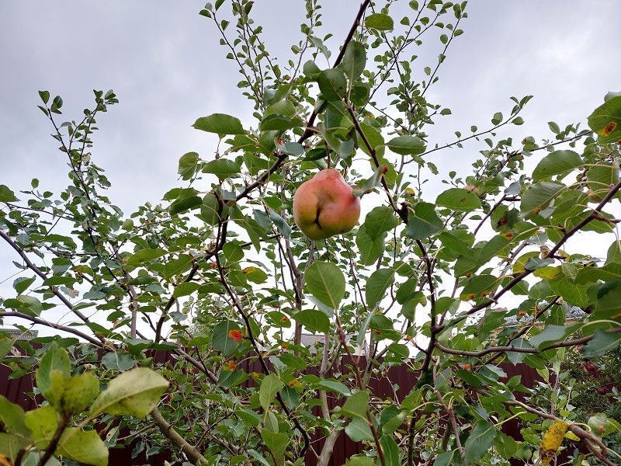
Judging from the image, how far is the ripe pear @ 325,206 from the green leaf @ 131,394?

Close to 35.5 centimeters.

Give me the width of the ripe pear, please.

8.5 centimeters wide.

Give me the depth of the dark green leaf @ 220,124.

The dark green leaf @ 220,124 sits about 56.2 centimeters away.

